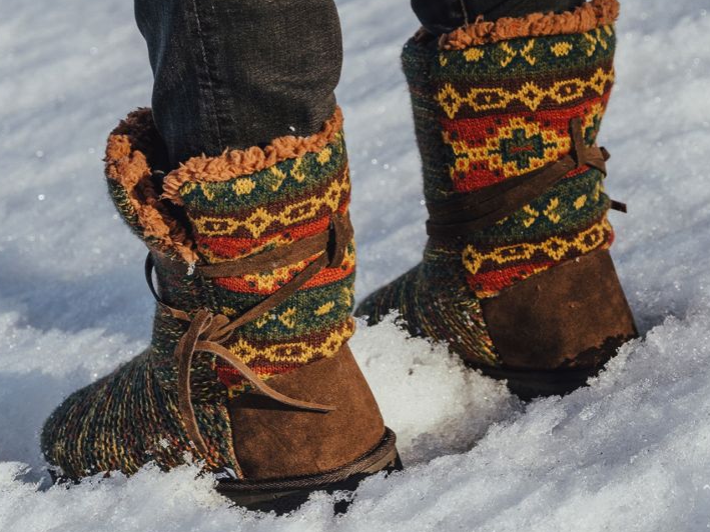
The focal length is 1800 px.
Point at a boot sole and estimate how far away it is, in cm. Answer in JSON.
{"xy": [311, 483], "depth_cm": 122.5}
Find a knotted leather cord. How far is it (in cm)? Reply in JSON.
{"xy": [223, 326], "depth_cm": 120.7}
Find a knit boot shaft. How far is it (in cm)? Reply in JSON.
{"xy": [517, 130], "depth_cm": 127.9}
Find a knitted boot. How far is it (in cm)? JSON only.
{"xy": [516, 199], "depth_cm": 128.7}
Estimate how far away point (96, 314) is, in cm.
161.6
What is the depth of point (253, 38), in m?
1.14
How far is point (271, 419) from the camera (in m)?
1.23
